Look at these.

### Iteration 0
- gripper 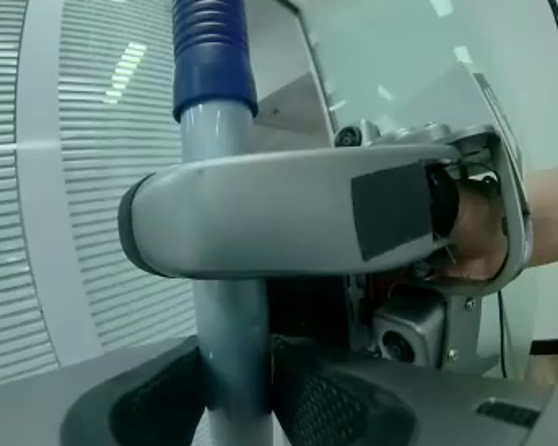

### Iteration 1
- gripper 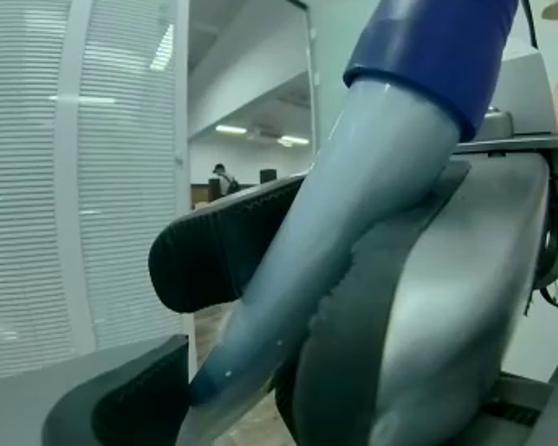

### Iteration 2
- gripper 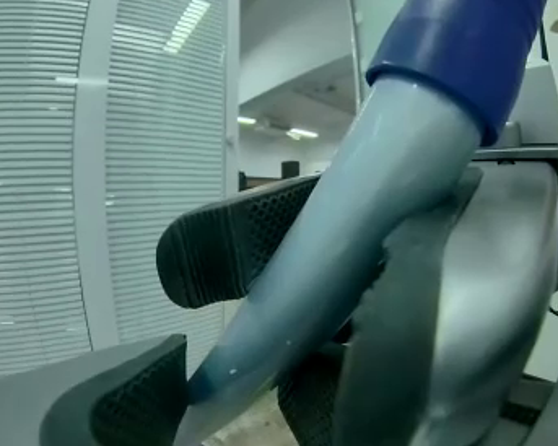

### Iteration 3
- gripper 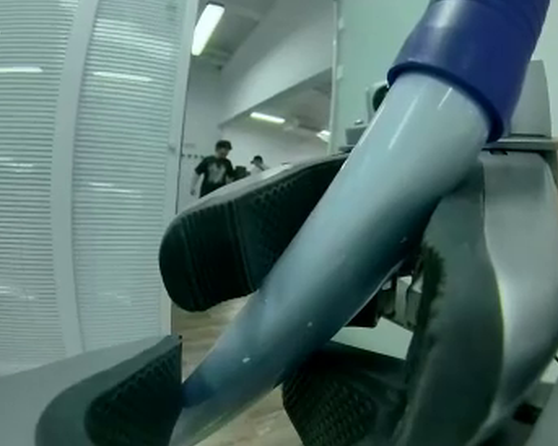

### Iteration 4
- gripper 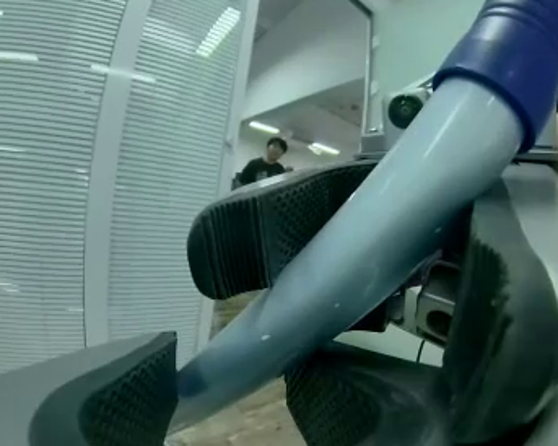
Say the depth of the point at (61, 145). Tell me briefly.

About 566 millimeters.

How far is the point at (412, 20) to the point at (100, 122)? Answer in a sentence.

I'd say 1718 millimeters.

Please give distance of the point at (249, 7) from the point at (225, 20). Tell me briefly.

About 149 millimeters apart.

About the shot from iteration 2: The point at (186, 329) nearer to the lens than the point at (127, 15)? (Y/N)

N

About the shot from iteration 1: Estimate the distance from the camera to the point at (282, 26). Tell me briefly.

2163 millimeters, roughly.

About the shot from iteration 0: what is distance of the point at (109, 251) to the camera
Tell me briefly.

Roughly 417 millimeters.

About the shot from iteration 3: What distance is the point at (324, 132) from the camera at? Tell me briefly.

Roughly 6137 millimeters from the viewpoint.

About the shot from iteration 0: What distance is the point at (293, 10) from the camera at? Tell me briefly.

About 1268 millimeters.

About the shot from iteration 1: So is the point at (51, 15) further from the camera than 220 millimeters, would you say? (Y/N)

Y

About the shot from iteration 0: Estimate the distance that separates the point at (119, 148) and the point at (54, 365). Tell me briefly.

Roughly 465 millimeters.

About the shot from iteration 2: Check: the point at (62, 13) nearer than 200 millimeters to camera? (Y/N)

N

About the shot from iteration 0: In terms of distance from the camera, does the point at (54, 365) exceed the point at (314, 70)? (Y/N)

N

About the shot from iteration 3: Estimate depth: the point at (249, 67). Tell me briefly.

3347 millimeters or so.

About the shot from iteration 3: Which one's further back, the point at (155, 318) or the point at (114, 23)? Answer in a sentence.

The point at (155, 318) lies farther out.

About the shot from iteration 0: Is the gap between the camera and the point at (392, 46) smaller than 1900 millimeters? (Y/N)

Y

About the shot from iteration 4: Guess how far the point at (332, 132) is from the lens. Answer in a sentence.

It's roughly 5376 millimeters from the lens.

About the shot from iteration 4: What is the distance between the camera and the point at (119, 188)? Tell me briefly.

Maybe 712 millimeters.

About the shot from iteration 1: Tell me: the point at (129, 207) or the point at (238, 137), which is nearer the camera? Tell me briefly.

Closer: the point at (129, 207)

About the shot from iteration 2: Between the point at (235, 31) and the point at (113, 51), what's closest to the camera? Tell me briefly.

Going with the point at (113, 51).

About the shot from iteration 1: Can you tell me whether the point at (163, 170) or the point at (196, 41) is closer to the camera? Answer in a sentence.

It's the point at (163, 170).

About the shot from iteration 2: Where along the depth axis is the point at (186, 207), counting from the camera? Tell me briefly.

Estimated at 739 millimeters.

